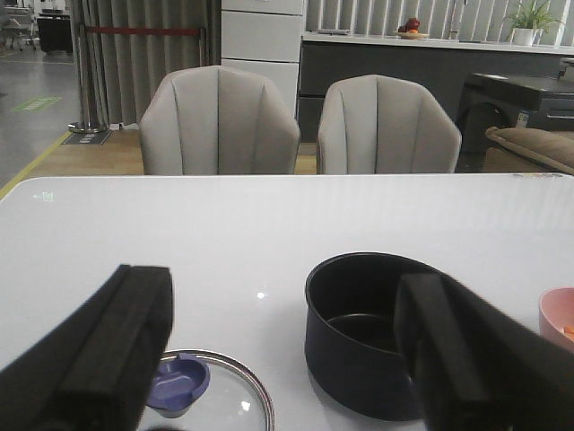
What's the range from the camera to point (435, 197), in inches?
36.7
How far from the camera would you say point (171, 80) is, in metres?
1.366
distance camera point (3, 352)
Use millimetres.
462
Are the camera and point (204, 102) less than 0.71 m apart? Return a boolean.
False
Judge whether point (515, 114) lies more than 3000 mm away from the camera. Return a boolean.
False
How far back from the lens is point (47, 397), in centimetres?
6.6
